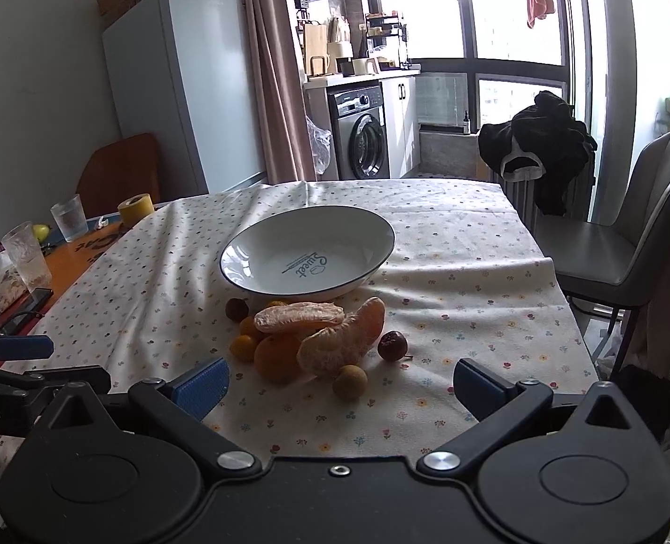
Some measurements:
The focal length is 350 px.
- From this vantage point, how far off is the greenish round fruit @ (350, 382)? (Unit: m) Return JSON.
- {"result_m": 0.253}
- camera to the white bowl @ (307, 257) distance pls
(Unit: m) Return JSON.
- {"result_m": 0.441}
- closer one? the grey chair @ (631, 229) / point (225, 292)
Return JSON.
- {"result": "point (225, 292)"}
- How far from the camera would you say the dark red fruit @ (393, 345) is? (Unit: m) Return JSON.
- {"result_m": 0.279}
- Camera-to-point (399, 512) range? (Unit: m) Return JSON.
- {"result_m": 0.044}
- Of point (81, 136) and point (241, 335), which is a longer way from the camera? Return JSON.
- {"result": "point (81, 136)"}
